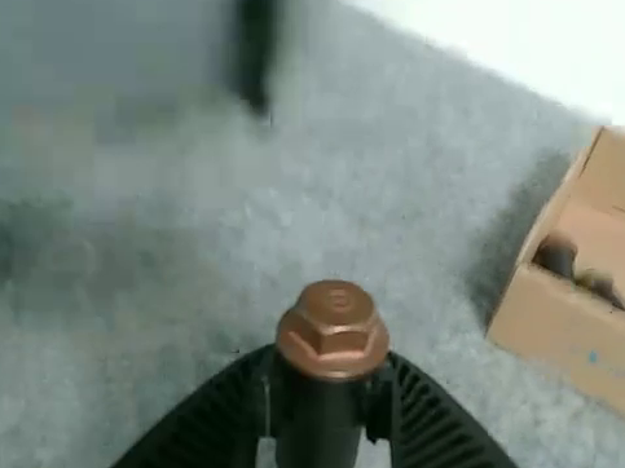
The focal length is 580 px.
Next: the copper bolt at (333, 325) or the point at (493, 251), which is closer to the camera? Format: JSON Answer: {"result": "copper bolt at (333, 325)"}
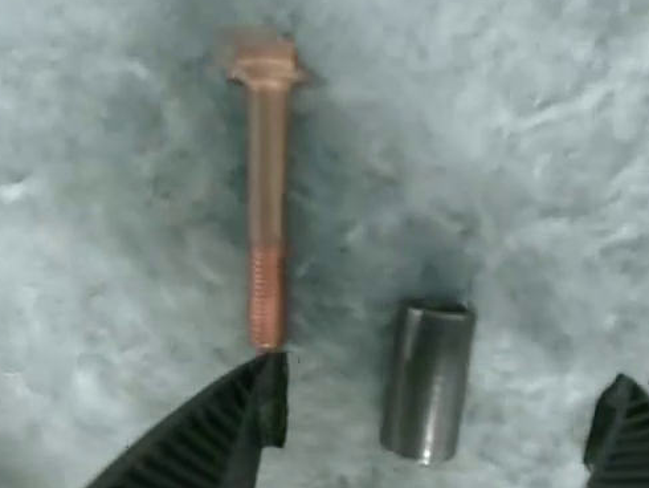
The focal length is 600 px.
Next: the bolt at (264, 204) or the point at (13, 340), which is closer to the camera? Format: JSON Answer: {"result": "bolt at (264, 204)"}
